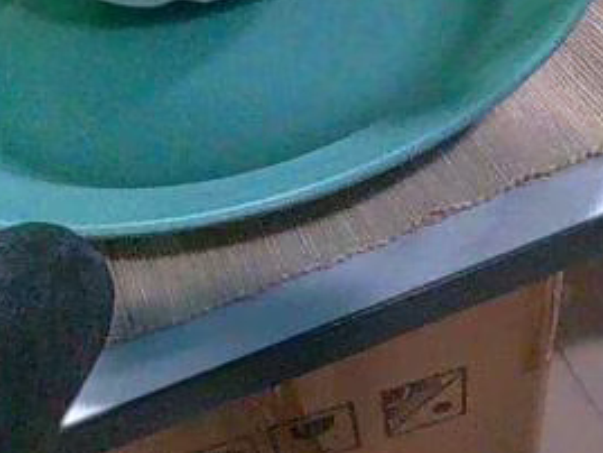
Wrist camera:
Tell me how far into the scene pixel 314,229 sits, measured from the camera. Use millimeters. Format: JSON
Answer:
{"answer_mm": 210}
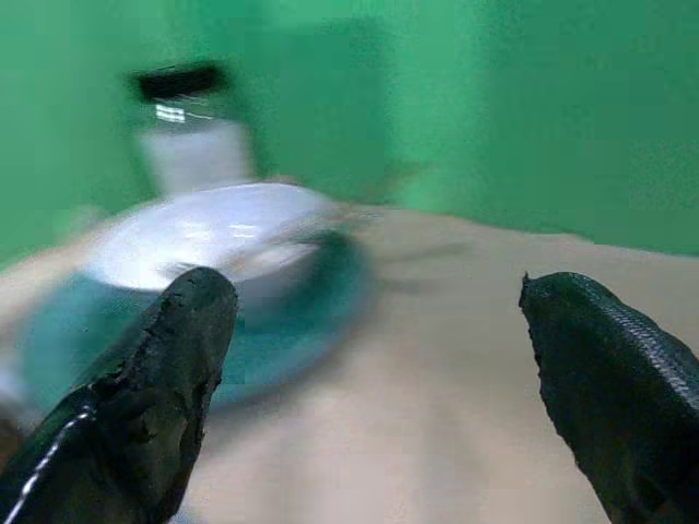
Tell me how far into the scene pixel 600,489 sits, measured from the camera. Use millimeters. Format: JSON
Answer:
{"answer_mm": 74}
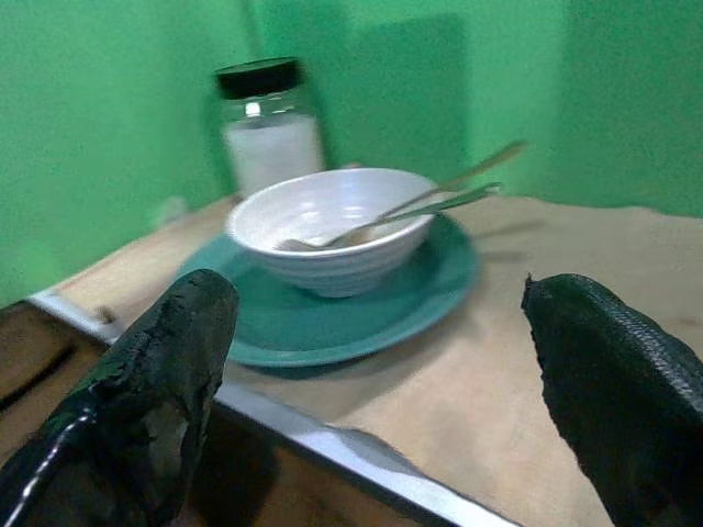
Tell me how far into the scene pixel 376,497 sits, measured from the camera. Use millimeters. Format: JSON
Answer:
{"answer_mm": 211}
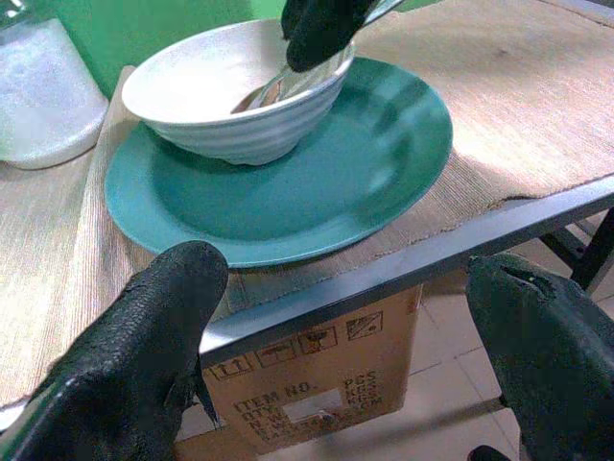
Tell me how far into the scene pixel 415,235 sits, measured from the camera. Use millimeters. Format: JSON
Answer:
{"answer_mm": 221}
